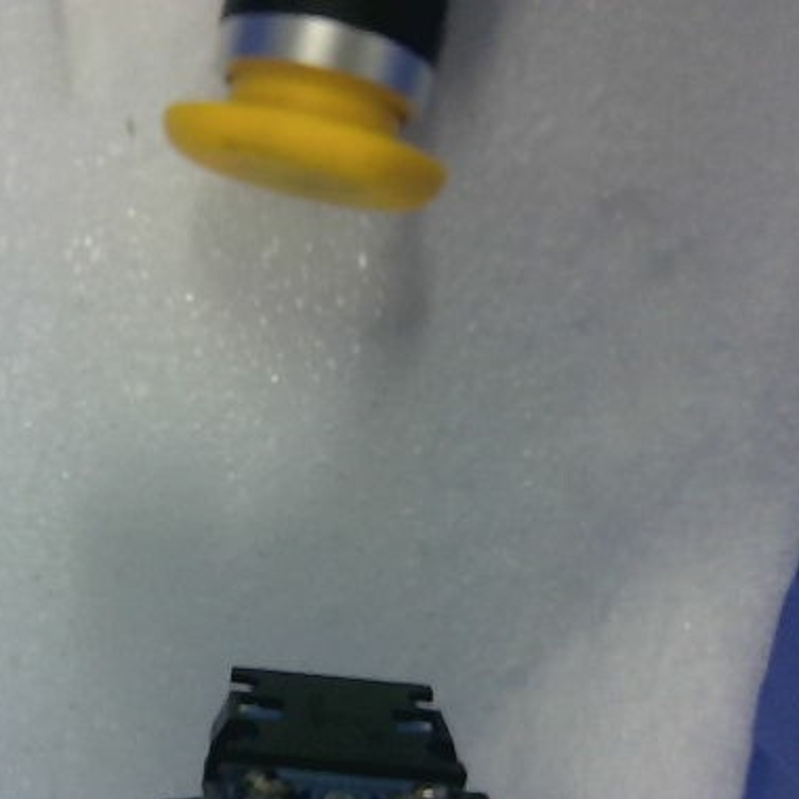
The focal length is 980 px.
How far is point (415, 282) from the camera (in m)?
0.19
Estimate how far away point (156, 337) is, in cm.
19.9
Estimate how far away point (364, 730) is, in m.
0.15
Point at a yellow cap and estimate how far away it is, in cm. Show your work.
Position in the image: (318, 141)
Edges: (294, 194), (325, 70)
Apparent span = √((325 - 294)² + (194 - 70)²) = 128 px
Real span ≈ 2.2 cm
Distance from the camera = focal length · real span / apparent span = 980 · 2.2 / 128 = 16.8 cm
